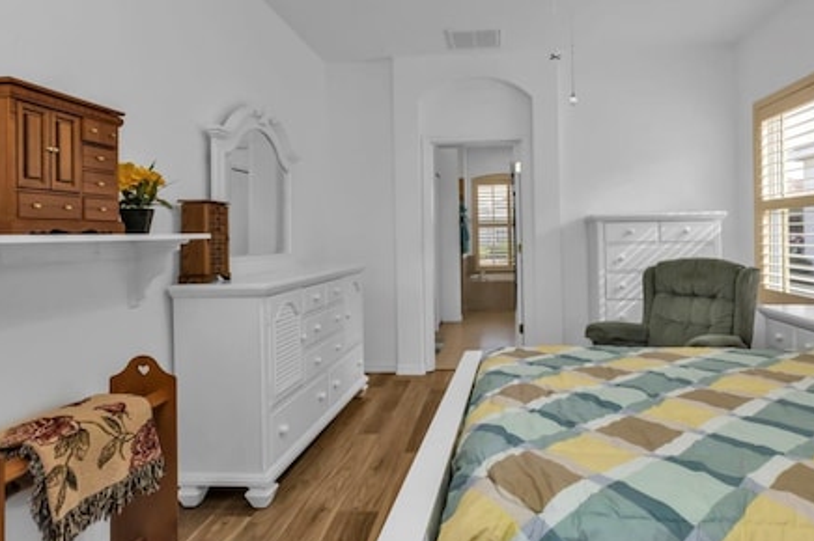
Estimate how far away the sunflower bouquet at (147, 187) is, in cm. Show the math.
Opposite edges: (118, 184), (166, 184)
True size ≈ 18.1 cm
Size in pixels = 166 − 118 = 48 px
Focal length ≈ 580 px
Distance = focal length × true size ÷ size in pixels = 580 × 18.1 ÷ 48 = 218.7 cm
